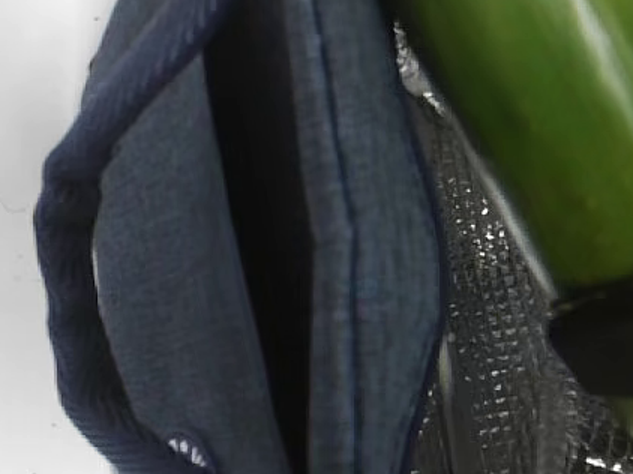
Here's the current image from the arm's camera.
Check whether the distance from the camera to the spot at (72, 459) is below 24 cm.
No.
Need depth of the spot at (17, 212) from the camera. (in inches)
Looks like 13.0 in.
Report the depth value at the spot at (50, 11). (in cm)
35.3 cm from the camera.
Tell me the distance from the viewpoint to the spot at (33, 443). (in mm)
Depth: 312 mm.
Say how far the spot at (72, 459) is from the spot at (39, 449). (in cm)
Roughly 1.4 cm.
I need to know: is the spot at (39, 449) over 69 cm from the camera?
No.
